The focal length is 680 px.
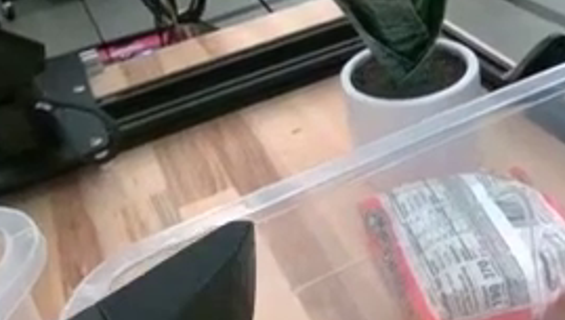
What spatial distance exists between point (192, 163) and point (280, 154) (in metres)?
0.076

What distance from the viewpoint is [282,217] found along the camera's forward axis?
0.269 m

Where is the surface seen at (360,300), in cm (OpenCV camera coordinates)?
(4.7, 8.3, 41.0)

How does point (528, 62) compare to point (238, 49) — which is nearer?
point (528, 62)

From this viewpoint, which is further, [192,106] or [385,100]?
[192,106]

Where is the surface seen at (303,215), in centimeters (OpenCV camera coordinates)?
(0.9, 2.2, 27.3)

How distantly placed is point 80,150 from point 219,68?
0.174 meters

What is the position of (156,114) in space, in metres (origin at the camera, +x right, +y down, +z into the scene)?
(-0.112, -0.041, 0.638)

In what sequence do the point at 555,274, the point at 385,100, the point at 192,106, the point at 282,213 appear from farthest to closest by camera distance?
the point at 192,106
the point at 385,100
the point at 555,274
the point at 282,213

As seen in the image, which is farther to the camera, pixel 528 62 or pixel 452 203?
pixel 528 62

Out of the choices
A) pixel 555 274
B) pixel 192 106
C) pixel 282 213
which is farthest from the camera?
pixel 192 106

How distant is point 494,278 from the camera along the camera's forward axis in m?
0.355

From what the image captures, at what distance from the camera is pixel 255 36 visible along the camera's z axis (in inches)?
30.52

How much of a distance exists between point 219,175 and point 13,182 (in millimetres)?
164

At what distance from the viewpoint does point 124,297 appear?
0.267 feet

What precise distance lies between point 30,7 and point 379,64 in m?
3.290

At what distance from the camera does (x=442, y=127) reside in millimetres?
292

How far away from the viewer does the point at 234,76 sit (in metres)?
0.704

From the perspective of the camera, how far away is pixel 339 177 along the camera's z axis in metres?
0.276

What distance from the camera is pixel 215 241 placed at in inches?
3.93

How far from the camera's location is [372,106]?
464 mm

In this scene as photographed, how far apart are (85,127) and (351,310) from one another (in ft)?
1.049

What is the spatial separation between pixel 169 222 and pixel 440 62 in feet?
0.768
